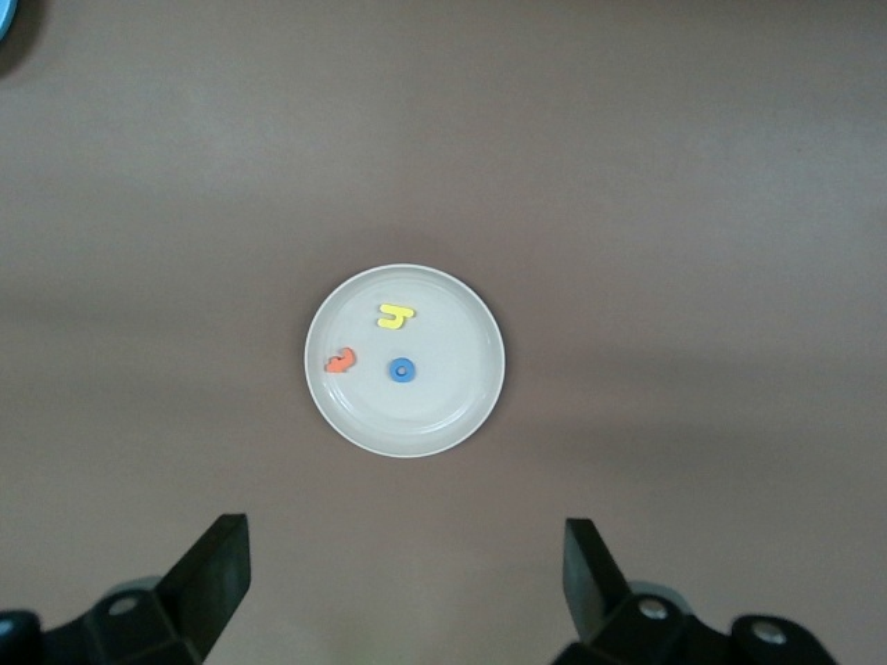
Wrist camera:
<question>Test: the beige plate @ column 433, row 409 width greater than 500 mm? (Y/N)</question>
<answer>N</answer>
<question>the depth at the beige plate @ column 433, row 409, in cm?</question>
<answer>56 cm</answer>
